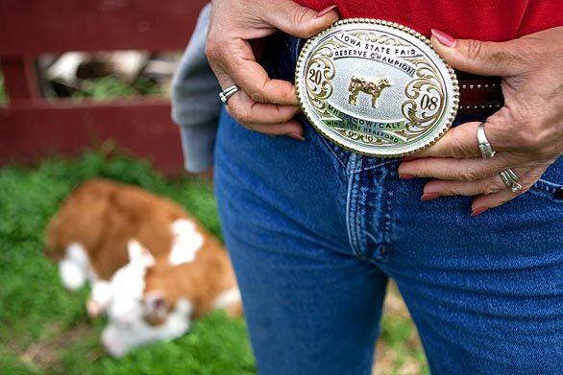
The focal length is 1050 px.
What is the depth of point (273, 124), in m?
0.74
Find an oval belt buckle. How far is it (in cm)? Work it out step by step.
Position in the image: (376, 87)
Opposite edges: (299, 60), (454, 116)
Span in pixels = √((454 - 299)² + (116 - 60)²) = 165 px
True span ≈ 10.6 cm
Distance = focal length × true span / span in pixels = 1050 × 10.6 / 165 = 67.5 cm
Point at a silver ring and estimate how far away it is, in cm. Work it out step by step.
Position in the image: (484, 142)
Opposite edges: (479, 124), (488, 156)
Span in pixels = √((488 - 479)² + (156 - 124)²) = 33 px
True span ≈ 2.1 cm
Distance = focal length × true span / span in pixels = 1050 × 2.1 / 33 = 66.8 cm
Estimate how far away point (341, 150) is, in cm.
71.6
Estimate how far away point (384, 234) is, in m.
0.73
